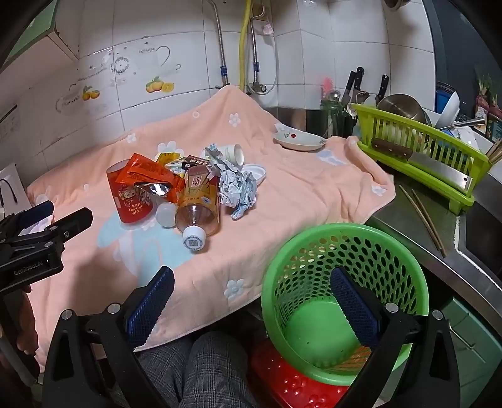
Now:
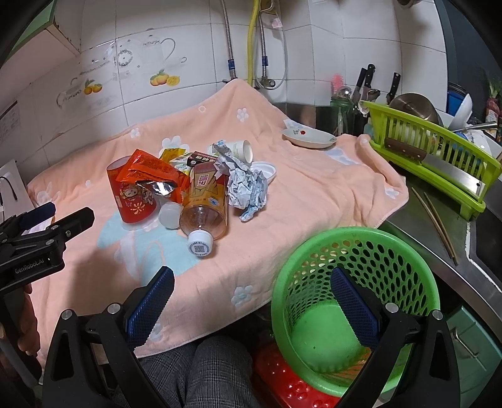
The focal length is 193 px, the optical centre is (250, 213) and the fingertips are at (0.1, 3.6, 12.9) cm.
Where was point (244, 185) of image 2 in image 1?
[234, 185]
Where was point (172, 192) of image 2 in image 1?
[168, 193]
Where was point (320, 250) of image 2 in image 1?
[308, 245]
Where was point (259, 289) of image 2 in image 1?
[250, 283]
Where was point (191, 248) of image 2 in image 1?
[186, 243]
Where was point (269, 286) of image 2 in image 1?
[260, 280]
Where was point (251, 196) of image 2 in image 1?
[241, 195]
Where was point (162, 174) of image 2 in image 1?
[158, 176]
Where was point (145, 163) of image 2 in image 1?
[143, 166]
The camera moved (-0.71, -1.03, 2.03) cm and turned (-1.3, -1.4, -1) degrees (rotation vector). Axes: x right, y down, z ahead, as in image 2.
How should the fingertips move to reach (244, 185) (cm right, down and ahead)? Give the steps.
Same point in image 1: (234, 185)
Lens distortion: small
Corrected for the turn = (234, 185) rotated by (1.3, 1.4, 1) degrees = (239, 180)
Parallax in x = 239 - 244 = -5 px, too small to triangulate
Depth ≈ 26.4 cm
Right of the camera = (x - centre x) * depth / focal length = (244 - 250) * 26.4 / 193 = -0.8 cm
Down from the camera = (y - centre y) * depth / focal length = (185 - 213) * 26.4 / 193 = -3.8 cm
Offset = (right, down, depth) - fingertips = (-0.8, -3.8, 26.4) - (0.1, 3.6, 12.9) = (-0.9, -7.4, 13.5) cm
Between the fingers? no
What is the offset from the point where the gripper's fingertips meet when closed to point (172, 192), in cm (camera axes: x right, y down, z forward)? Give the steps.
Same point in image 1: (168, 193)
Lens distortion: small
Corrected for the turn = (168, 193) rotated by (1.3, 1.4, 1) degrees = (174, 187)
Parallax in y = 187 - 192 = -5 px, too small to triangulate
Depth ≈ 26.8 cm
Right of the camera ≈ -11.5 cm
Down from the camera ≈ -3.1 cm
Offset = (right, down, depth) - fingertips = (-11.5, -3.1, 26.8) - (0.1, 3.6, 12.9) = (-11.6, -6.7, 13.9) cm
Between the fingers? no
